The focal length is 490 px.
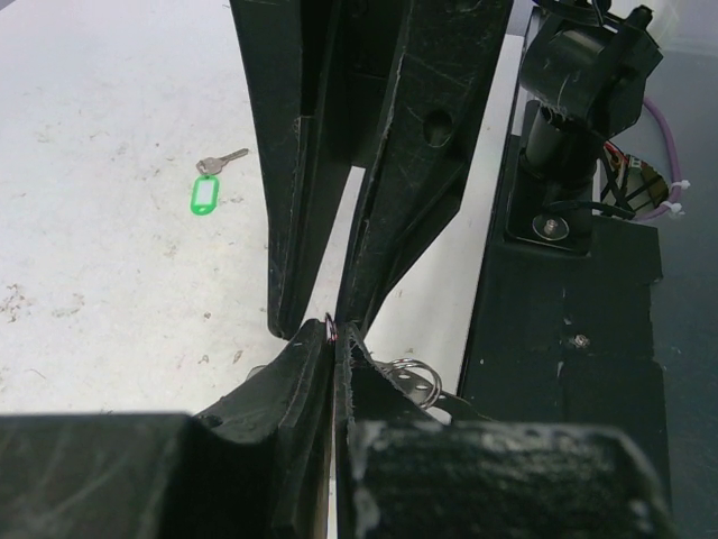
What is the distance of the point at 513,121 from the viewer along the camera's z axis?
517mm

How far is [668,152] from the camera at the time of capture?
0.486 meters

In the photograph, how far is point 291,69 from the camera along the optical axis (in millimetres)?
132

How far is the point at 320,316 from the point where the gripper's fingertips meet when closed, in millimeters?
227

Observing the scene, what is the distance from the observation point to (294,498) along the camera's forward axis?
0.070 m

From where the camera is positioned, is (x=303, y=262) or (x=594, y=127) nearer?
(x=303, y=262)

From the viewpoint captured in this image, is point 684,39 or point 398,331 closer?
point 398,331

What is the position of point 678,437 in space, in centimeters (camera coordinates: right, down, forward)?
(21.0, 11.0, 31.8)

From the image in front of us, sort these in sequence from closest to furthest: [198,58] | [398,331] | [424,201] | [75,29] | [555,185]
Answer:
[424,201] → [398,331] → [555,185] → [198,58] → [75,29]

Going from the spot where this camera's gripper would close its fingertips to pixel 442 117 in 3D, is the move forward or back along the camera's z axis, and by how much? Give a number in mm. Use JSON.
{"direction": "back", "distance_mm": 18}

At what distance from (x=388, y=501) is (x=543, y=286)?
386 mm

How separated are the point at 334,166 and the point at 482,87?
5.7cm

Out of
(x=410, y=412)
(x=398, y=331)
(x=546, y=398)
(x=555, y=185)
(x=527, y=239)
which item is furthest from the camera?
(x=555, y=185)

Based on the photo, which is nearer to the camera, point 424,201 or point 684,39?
point 424,201

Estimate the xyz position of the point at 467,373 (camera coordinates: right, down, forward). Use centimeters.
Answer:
(7.7, 7.4, 34.6)

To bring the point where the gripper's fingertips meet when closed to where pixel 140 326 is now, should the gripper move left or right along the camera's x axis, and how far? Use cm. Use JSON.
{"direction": "left", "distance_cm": 15.9}

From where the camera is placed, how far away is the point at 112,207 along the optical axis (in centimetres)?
44.1

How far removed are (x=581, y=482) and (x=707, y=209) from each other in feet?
1.678

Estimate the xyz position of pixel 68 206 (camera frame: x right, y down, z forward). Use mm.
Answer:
(-269, -59, 442)

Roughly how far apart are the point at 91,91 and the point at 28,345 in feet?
1.086

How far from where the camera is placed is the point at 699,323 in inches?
14.51

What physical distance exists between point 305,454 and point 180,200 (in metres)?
0.407

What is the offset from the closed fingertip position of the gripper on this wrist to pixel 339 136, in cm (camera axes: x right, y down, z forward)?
(0.1, -6.4, 1.6)

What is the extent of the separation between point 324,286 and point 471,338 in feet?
0.395

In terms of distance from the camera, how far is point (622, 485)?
0.030 meters

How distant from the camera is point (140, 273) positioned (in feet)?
1.300

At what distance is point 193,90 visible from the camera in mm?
549
